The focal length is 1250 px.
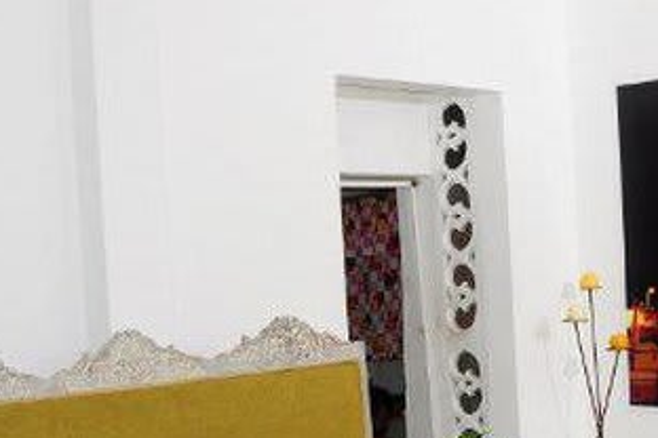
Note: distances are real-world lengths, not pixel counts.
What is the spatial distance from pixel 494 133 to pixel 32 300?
240 cm

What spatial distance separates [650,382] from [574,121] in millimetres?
1258

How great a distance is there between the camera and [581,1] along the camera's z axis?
228 inches

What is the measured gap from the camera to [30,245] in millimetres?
3902

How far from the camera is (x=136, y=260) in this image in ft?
13.1

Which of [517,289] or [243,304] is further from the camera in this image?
[517,289]

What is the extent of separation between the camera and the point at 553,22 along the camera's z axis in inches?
228

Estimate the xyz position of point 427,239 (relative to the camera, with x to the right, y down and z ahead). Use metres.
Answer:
(0.45, 0.09, 5.76)

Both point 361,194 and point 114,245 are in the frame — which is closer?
point 114,245

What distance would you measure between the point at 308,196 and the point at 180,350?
94cm

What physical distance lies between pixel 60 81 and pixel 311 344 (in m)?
1.18

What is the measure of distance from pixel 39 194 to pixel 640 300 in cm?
279

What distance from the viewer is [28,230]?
3.90 metres

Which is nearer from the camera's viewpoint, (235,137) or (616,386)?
(235,137)

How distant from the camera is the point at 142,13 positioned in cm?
407

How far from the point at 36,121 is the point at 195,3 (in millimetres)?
759

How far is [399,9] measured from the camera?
16.7 ft

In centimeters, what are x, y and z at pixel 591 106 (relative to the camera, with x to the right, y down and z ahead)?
(120, -51, 574)

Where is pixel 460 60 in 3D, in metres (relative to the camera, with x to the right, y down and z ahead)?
(0.56, -0.67, 5.33)

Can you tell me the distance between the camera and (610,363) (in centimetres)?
565

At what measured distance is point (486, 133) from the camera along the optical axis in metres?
5.55
